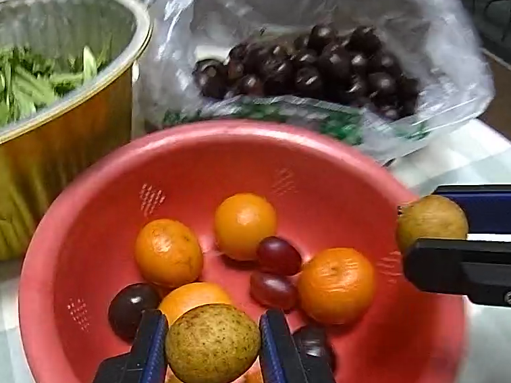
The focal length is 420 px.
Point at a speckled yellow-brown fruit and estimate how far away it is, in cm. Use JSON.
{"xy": [211, 346], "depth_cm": 10.5}
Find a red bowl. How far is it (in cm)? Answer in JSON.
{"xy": [335, 197], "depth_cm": 22.5}
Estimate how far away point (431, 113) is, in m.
0.237
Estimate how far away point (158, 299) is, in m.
0.195
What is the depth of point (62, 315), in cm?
16.1
